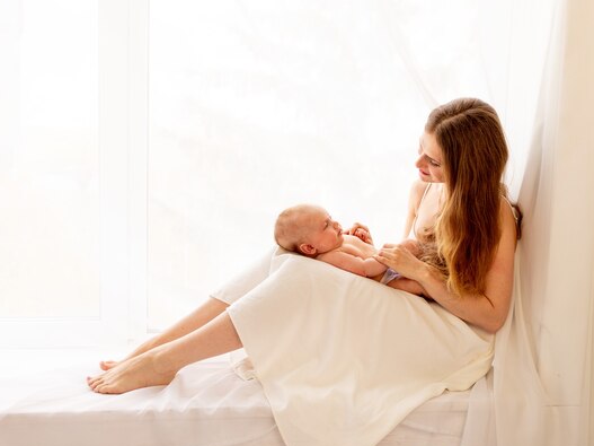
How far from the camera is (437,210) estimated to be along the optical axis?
2.25m

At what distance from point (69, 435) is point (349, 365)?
715 mm

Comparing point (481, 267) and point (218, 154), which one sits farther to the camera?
point (218, 154)

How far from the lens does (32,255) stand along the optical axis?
2645 millimetres

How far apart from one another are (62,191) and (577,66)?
166 cm

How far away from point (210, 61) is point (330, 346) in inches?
42.3

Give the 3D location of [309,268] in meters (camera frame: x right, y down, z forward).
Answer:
(0.03, 0.12, 2.06)

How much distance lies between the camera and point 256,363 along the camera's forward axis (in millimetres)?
2003

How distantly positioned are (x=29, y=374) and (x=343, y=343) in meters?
0.88

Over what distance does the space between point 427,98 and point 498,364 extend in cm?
90

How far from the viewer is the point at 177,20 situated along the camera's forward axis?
2.56 meters

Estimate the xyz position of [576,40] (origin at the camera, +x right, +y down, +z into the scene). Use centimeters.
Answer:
(70, -46, 196)

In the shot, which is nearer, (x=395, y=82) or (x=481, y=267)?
(x=481, y=267)

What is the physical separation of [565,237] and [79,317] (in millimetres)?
1630

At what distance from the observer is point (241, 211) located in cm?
264

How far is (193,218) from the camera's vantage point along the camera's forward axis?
8.65ft

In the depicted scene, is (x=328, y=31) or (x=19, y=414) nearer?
(x=19, y=414)

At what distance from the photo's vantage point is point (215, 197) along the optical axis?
8.62 ft

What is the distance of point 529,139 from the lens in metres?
2.19

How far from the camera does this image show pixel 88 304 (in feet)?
8.86

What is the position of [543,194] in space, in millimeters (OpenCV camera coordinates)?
(645, -74, 2046)
